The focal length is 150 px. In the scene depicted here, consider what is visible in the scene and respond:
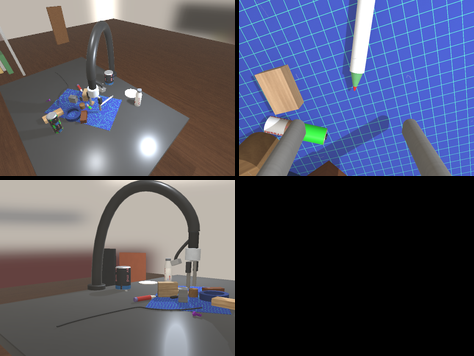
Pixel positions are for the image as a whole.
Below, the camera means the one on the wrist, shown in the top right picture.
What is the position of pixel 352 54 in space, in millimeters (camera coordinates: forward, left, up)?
(106, 2, 24)

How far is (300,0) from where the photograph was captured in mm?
103

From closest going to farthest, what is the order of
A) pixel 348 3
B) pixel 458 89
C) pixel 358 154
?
pixel 348 3
pixel 458 89
pixel 358 154

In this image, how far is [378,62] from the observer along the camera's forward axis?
117 mm

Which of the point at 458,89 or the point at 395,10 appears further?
the point at 458,89

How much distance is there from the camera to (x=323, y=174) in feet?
0.460

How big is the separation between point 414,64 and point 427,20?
0.032m

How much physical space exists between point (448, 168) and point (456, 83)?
0.094 metres

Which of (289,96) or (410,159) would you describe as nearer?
(289,96)

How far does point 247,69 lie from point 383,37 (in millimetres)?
109

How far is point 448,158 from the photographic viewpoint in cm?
15.1

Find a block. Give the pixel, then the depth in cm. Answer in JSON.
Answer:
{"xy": [280, 89], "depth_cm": 11.3}

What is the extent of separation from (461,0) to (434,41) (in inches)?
1.16

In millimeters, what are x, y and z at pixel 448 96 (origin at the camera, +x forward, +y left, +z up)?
(127, -77, -8)

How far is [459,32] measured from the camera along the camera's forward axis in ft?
0.358

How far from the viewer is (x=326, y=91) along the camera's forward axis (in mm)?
126

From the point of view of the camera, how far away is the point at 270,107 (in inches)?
5.21

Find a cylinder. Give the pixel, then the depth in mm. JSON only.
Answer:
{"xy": [255, 152], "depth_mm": 121}

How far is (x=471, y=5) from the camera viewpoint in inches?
4.06

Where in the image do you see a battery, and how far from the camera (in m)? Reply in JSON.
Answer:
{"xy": [283, 123], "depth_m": 0.126}
